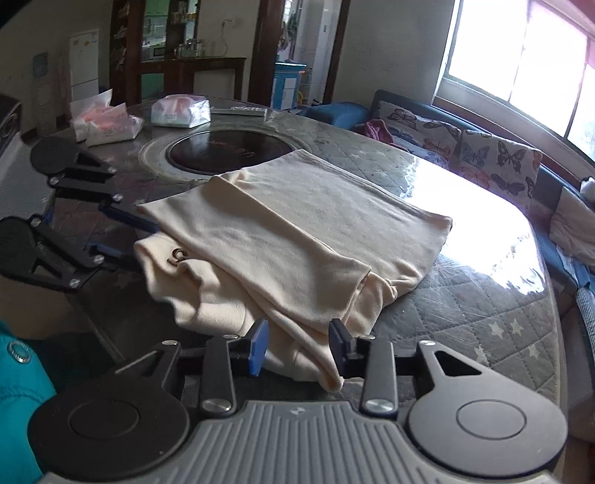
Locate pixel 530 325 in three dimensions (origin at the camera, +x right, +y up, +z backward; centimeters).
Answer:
(28.0, -8.1, -23.8)

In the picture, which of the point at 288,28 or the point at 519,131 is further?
the point at 288,28

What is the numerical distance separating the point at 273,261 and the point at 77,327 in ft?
0.600

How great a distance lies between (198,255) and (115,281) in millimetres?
83

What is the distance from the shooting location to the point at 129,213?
0.645ft

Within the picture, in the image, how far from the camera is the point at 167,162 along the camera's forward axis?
39.6 cm

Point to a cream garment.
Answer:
[298, 223]

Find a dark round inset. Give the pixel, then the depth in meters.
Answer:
(227,149), 0.457 meters

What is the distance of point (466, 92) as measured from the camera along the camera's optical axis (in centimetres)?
180.3

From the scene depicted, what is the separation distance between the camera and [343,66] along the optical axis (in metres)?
1.732

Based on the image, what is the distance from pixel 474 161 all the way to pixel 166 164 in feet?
5.879

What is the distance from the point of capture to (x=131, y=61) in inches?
103.77

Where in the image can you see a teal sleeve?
[19,391]

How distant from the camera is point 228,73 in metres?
2.094

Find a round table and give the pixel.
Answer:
(465, 317)

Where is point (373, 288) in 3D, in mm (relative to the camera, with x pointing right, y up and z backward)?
(61, -25, -220)

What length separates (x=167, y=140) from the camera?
1.540 ft

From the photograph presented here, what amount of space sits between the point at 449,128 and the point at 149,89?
3.578 metres

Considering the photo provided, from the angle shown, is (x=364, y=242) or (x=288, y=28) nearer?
(x=364, y=242)

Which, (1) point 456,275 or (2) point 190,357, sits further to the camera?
(1) point 456,275

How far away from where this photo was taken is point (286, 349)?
0.177 meters
